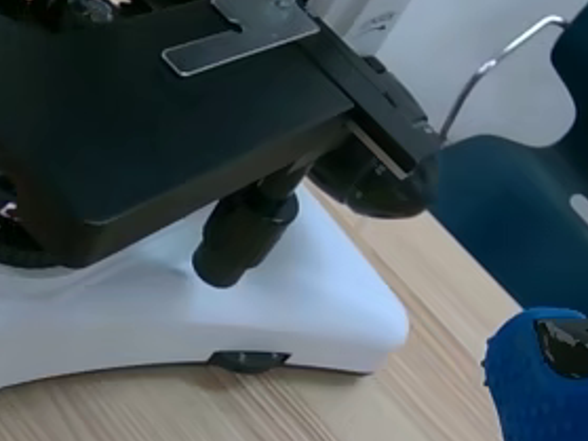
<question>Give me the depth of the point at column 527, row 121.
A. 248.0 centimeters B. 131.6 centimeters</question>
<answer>B</answer>
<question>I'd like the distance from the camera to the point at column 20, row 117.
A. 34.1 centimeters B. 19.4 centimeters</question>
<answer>B</answer>
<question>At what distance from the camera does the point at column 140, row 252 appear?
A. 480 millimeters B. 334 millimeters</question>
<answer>B</answer>
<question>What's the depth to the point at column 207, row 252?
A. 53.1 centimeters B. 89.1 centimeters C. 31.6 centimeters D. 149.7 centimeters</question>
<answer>C</answer>
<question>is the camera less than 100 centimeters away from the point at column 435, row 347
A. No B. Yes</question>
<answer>B</answer>
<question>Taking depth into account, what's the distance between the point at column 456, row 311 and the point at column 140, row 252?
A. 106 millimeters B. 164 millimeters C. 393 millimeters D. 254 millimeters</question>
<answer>D</answer>
